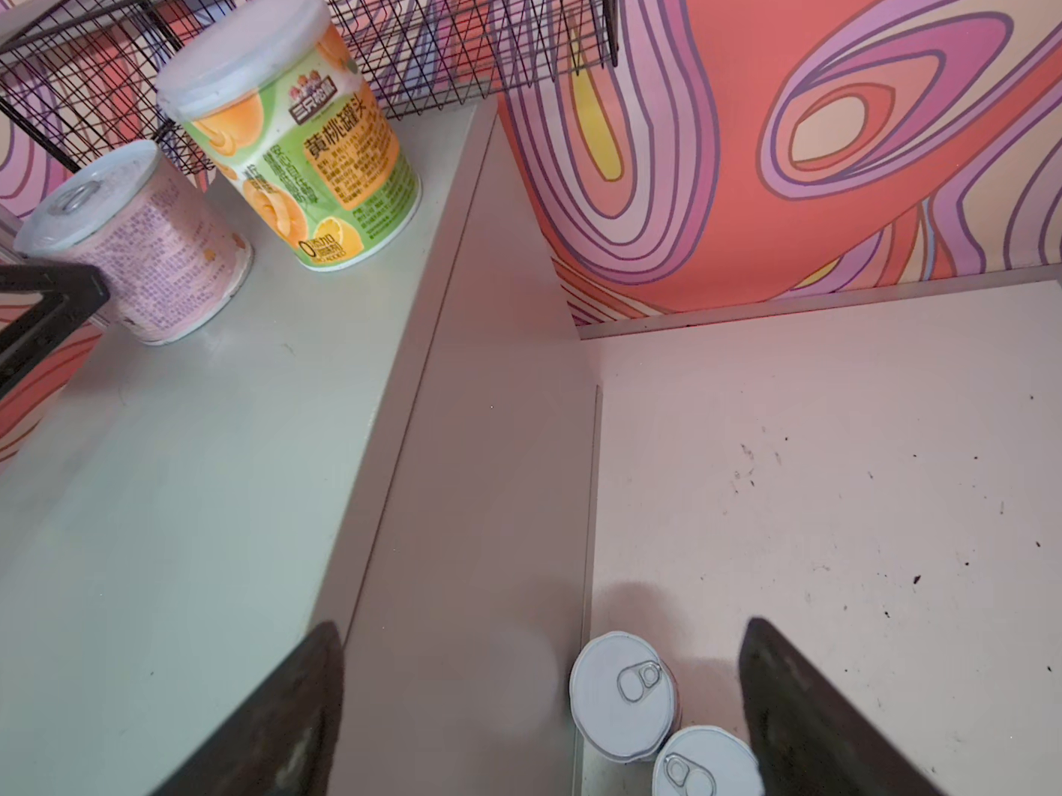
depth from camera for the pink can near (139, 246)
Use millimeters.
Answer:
230 mm
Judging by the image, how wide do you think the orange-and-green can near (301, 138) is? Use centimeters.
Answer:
7.0 cm
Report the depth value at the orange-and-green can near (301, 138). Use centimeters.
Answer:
20.2 cm
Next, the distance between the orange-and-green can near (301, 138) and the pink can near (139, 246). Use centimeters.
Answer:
9.7 cm
